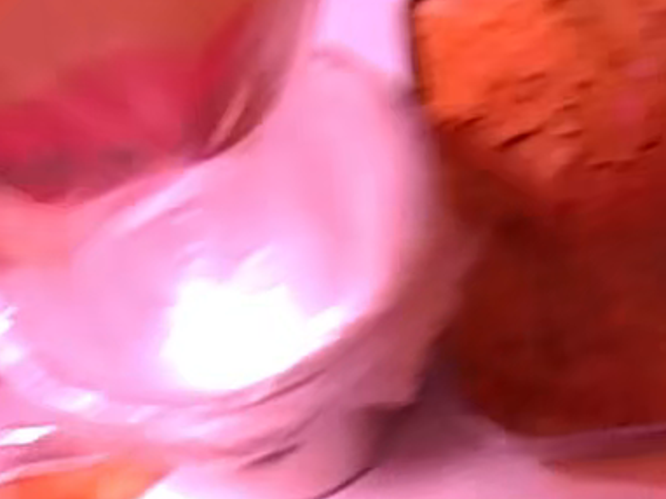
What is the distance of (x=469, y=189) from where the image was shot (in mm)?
528

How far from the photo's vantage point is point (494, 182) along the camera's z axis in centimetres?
52.8

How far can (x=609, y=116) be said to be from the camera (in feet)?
1.701

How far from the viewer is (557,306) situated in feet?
1.612

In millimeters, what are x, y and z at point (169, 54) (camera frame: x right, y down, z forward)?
(-31, -37, 249)

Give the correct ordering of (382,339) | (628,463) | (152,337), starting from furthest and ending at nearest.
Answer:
(152,337) > (628,463) > (382,339)

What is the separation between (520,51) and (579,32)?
0.093ft

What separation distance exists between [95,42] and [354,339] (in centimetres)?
17.9

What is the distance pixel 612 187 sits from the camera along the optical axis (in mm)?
521

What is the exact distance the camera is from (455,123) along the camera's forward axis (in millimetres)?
536

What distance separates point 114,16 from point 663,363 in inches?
11.47

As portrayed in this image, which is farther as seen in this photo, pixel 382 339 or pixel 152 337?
pixel 152 337

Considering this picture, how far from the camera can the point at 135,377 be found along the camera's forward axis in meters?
0.499

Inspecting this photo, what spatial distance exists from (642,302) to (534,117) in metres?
0.102

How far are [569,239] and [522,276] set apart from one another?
0.090 feet

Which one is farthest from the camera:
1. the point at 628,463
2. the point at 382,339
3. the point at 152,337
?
the point at 152,337

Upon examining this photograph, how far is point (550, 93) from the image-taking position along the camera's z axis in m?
0.534

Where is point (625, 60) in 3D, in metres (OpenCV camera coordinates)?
(0.126, -0.082, 0.533)

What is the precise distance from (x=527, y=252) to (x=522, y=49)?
0.091 metres

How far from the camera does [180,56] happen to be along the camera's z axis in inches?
9.96

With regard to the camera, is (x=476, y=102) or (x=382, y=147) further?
(x=476, y=102)

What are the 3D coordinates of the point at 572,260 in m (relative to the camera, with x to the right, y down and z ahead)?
(0.098, 0.004, 0.503)

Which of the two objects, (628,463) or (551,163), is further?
(551,163)
